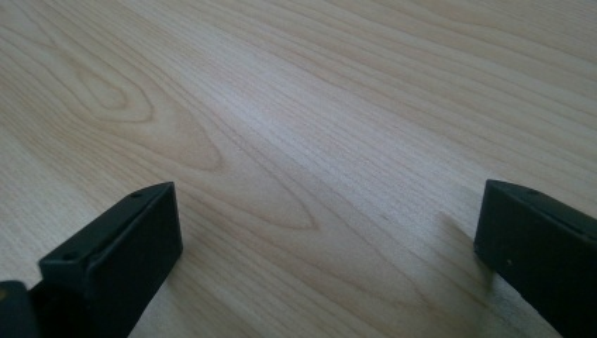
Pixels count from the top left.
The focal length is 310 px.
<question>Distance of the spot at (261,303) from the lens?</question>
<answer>8.9 centimeters</answer>
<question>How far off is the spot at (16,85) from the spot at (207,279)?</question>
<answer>11.9 centimeters</answer>
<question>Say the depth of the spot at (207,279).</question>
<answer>9.2 centimeters</answer>
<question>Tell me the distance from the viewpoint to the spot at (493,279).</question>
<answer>9.2 centimeters</answer>
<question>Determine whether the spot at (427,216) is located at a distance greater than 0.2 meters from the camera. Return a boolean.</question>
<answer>false</answer>
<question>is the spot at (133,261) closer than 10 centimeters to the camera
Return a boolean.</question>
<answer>true</answer>
